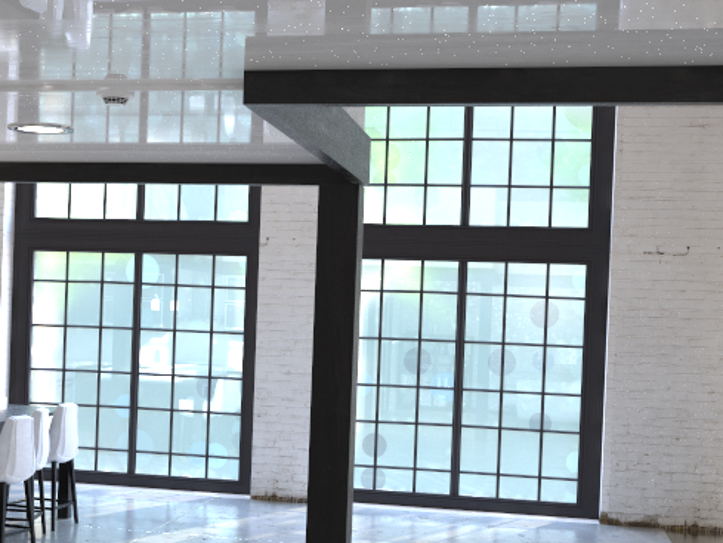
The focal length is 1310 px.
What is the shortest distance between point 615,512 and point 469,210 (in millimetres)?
2883

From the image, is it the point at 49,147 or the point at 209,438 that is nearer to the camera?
the point at 49,147

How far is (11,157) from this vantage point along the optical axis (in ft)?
17.3

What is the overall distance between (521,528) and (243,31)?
8525mm

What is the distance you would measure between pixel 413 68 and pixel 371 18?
0.54 m

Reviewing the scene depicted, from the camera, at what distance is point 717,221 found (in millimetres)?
11247

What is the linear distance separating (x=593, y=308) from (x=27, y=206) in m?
5.32

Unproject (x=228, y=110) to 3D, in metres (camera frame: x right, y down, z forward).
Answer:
(-0.40, -0.48, 3.90)

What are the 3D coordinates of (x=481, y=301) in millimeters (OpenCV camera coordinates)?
(1047, 266, 11795)

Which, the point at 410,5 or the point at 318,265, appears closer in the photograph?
the point at 410,5

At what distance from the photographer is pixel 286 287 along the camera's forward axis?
38.4 feet

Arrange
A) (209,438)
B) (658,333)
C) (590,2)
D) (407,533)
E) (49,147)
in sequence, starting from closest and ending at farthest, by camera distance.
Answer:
(590,2), (49,147), (407,533), (658,333), (209,438)

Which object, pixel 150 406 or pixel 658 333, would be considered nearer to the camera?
pixel 658 333

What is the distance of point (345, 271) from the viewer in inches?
201

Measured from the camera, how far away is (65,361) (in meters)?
12.3

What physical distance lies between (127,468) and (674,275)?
17.0 ft

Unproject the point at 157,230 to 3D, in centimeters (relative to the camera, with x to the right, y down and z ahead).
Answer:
(-190, -39, 1216)

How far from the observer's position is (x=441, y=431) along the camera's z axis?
465 inches

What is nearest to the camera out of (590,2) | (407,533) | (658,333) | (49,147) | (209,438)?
(590,2)

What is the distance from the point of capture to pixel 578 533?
35.1ft

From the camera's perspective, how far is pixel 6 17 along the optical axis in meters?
2.69

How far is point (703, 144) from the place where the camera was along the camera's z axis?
1128 cm

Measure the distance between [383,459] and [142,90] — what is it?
28.5ft
